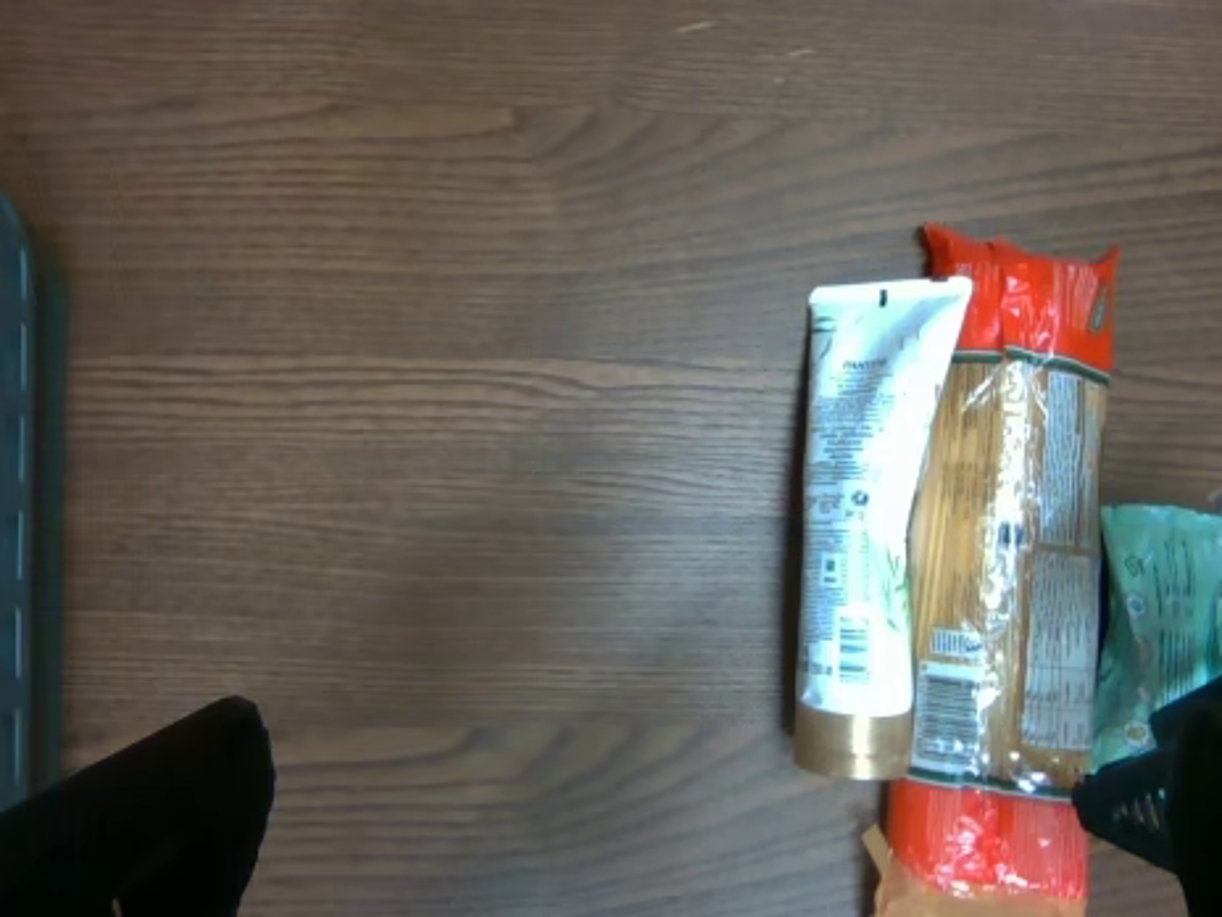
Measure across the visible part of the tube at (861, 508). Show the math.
Real size ≈ 20.8 cm
Opposite edges: (827, 772), (891, 284)
Apparent size = sqrt((891 - 827)^2 + (772 - 284)^2) = 492 px
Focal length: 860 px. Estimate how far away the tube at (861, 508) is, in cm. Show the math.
Depth = focal length * real size / apparent size = 860 * 20.8 / 492 = 36.4 cm
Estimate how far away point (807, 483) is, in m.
0.37
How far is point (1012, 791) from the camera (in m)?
0.35
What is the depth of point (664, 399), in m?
0.39
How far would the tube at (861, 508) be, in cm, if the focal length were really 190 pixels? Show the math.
Depth = focal length * real size / apparent size = 190 * 20.8 / 492 = 8.0 cm
